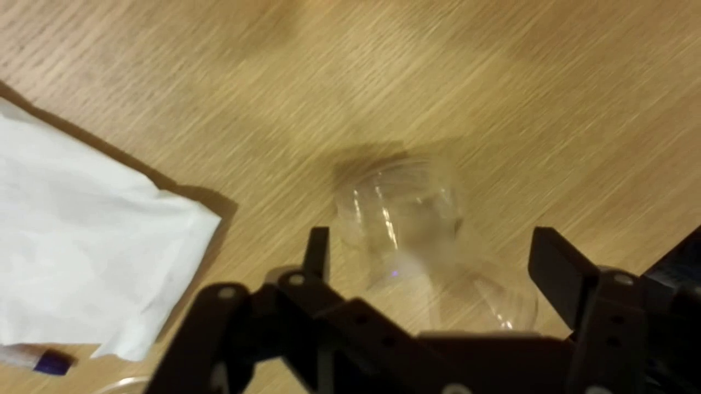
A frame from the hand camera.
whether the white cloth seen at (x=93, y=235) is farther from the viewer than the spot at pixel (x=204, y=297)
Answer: Yes
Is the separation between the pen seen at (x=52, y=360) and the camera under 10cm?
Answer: No
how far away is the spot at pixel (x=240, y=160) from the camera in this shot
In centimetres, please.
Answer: 20.8
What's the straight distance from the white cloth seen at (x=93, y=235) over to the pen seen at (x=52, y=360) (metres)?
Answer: 0.080
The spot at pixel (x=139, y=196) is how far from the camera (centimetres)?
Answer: 19.3
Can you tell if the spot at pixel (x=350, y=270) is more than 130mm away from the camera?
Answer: Yes
